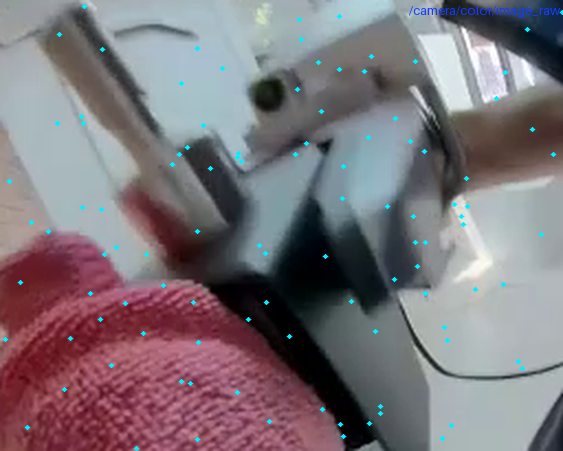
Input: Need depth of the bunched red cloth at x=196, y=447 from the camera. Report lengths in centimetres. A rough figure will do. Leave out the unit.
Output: 6
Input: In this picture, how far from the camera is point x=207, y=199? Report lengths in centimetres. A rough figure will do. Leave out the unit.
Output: 10
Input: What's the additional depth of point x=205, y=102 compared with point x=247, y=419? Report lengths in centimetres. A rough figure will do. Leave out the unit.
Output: 189
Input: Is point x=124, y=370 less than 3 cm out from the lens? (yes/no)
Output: No.
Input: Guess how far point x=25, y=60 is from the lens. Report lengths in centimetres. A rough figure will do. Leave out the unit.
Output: 152
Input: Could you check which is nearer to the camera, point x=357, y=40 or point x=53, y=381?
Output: point x=53, y=381
